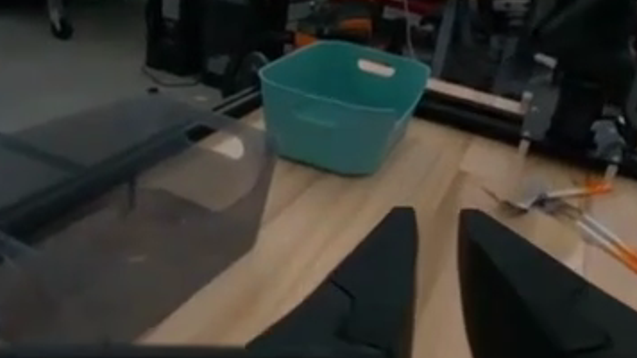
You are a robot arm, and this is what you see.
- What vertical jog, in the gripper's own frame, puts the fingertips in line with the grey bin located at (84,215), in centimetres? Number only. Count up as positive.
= -14.6
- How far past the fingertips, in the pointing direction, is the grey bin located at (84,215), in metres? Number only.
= 0.290
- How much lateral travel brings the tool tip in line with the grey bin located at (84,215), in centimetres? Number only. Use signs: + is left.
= 24.2
